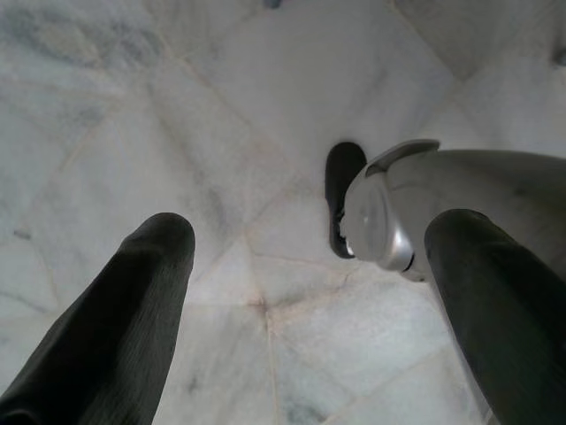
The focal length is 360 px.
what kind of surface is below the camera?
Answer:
a marble-look tiled floor
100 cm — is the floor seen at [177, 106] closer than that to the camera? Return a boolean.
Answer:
True
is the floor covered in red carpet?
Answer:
no, it's pale stone tiles
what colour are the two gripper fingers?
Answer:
black
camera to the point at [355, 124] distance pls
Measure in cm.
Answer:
Somewhere near 56.6 cm.
